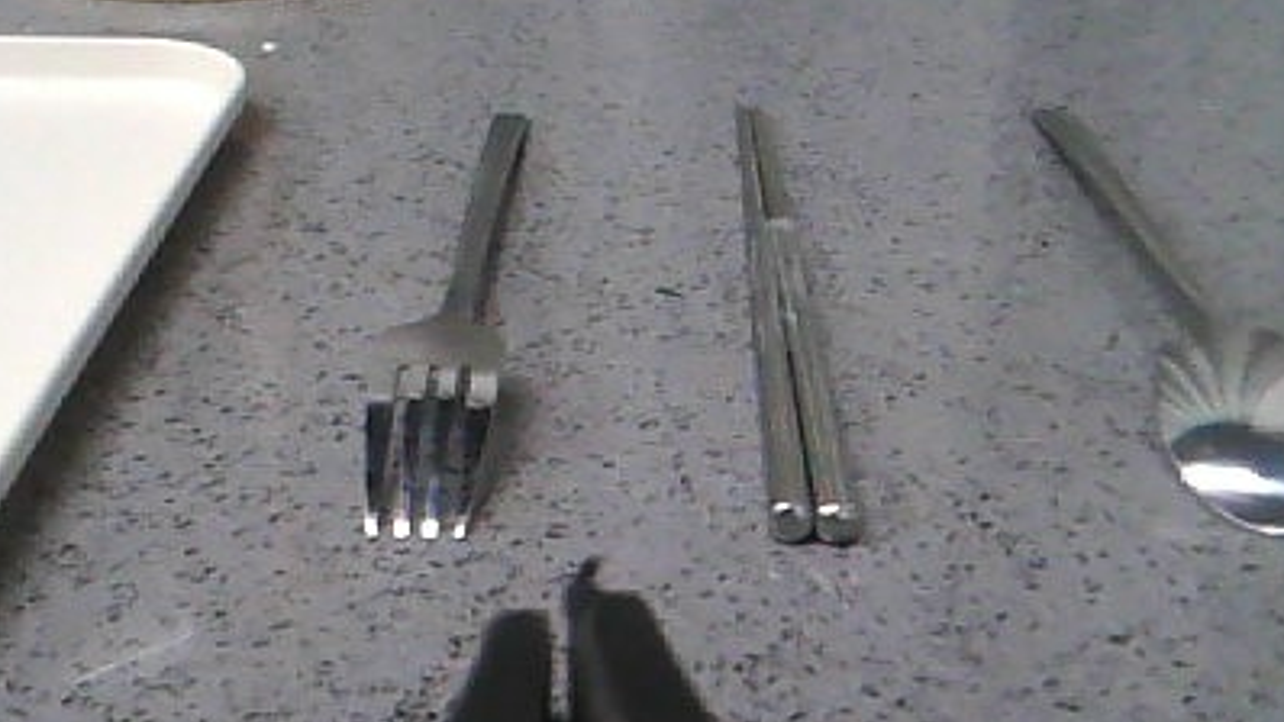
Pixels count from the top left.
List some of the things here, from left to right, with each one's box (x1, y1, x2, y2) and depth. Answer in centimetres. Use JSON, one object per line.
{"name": "fork with black handle", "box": [365, 113, 529, 538], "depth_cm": 28.4}
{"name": "metal chopsticks", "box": [736, 106, 861, 545], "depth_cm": 28.4}

